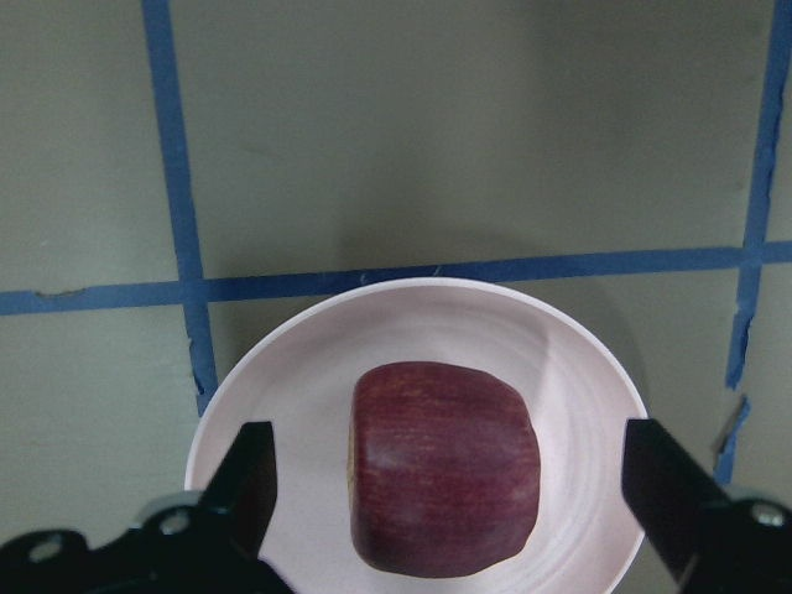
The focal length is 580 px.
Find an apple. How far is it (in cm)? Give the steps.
Position in the image: (446, 470)
Edge pixels: (353, 468), (540, 470)
Size in the image = sqrt((540 - 353)^2 + (470 - 468)^2) = 187 px
Physical size: about 6.2 cm
Distance from the camera = focal length * physical size / size in the image = 580 * 6.2 / 187 = 19.2 cm
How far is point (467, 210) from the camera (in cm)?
23.7
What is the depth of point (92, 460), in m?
0.258
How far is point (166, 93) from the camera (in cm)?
21.8
